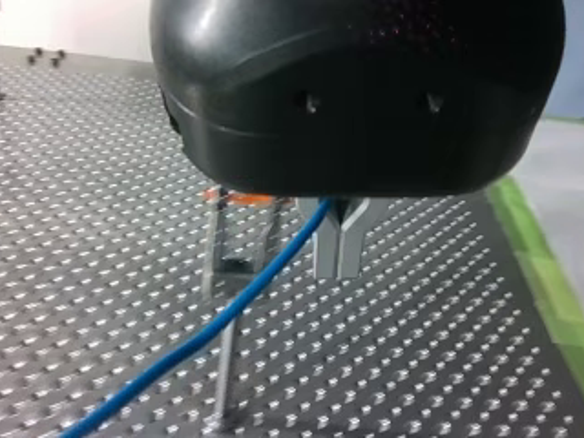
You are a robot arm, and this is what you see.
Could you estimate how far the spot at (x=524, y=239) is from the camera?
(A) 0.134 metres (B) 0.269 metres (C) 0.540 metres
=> C
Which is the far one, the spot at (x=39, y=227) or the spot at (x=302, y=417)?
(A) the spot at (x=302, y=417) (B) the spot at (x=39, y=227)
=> B
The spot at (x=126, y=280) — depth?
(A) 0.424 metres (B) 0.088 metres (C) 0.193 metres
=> A
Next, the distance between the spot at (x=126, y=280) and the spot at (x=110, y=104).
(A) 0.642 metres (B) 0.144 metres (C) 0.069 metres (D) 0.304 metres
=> D
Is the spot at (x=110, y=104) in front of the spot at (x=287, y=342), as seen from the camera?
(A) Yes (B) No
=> B
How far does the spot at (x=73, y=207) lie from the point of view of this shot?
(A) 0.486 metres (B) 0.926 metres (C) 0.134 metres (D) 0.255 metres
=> A
